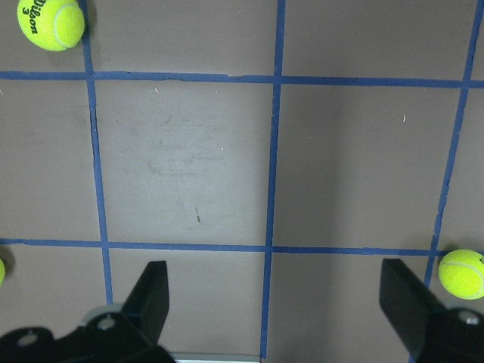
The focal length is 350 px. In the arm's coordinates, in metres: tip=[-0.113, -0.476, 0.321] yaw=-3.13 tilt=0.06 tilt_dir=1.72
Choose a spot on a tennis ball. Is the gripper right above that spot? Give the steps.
Tennis ball: pixel (53, 24)
Where the gripper would land: (260, 145)
Offset right in the picture ≈ -0.218 m
Offset up in the picture ≈ 0.145 m
Picture right, in the arm's axes = (cos(yaw), sin(yaw)) = (cos(-3.13), sin(-3.13)) = (-1.000, -0.012)
Picture up, in the arm's axes = (-sin(yaw), cos(yaw)) = (0.012, -1.000)
Move = offset right × picture right + offset up × picture up = -0.218 × (-1.000, -0.012) + 0.145 × (0.012, -1.000) = (0.220, -0.142) m
Target = tip + move = (-0.113, -0.476) + (0.220, -0.142) = (0.107, -0.618) m
Distance to move = √(0.220² + (-0.142)²) = 0.262 m
Lined up (within 0.02 m)? 0.262 ≥ 0.02, so no
